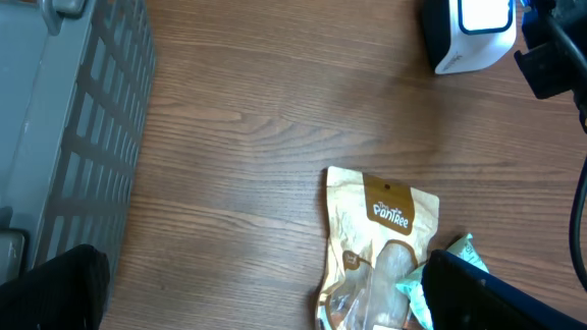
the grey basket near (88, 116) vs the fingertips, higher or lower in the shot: higher
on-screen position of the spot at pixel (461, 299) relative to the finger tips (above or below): below
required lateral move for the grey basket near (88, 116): left
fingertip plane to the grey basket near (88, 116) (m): 0.118
